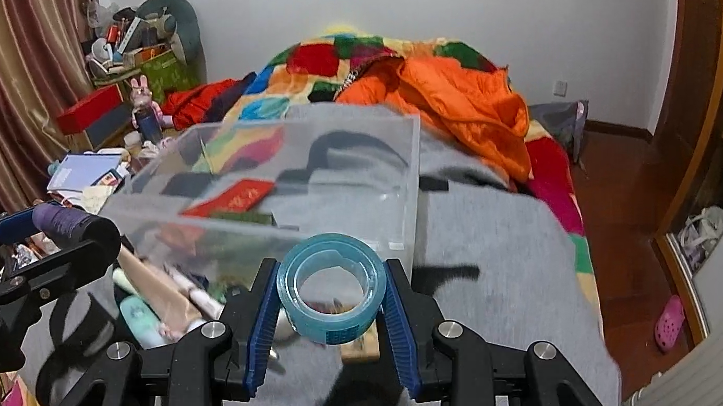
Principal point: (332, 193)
[request] In centimetres, what is the displacement from the camera's optical center to the teal tape roll? Use the axes x right, y down, z forward.
[reply] (-0.1, 2.3, 11.8)
